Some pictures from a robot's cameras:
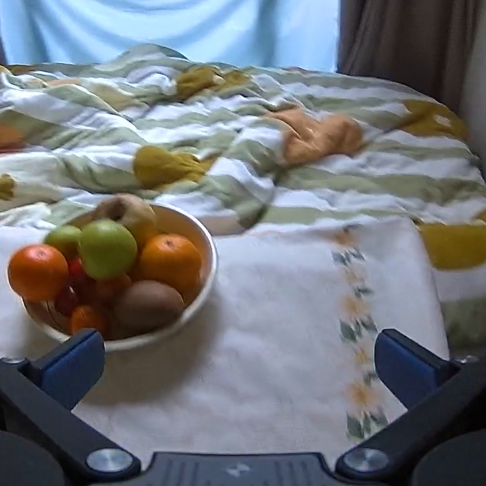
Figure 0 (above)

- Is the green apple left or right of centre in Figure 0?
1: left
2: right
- 1
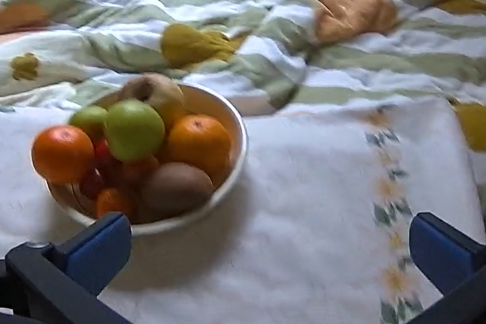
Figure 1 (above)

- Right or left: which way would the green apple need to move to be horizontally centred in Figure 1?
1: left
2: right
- 2
